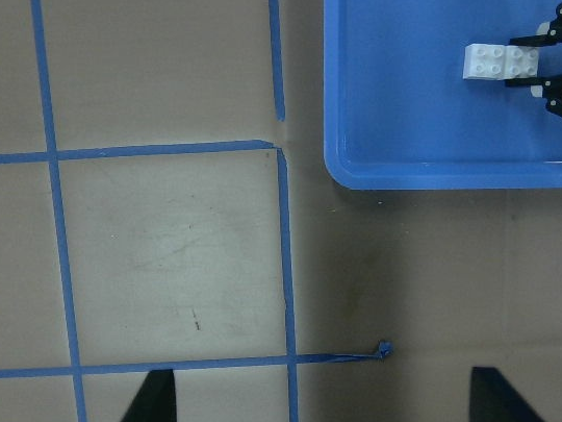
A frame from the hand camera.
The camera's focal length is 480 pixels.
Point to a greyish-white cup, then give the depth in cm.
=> The camera can't see the greyish-white cup from here.
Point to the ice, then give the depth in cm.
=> I'd need a view that shows the ice, and this one doesn't.
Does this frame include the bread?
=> No.
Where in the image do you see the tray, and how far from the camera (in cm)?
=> [451, 172], 48.5 cm
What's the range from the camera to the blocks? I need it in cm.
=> 47.0 cm.
